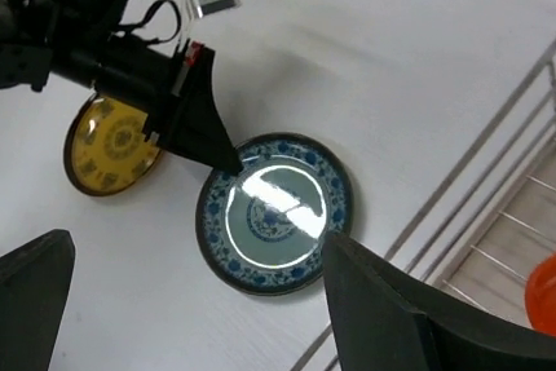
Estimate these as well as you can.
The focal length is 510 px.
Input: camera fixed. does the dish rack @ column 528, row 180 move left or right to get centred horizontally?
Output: left
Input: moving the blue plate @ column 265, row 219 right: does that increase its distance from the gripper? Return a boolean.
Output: true
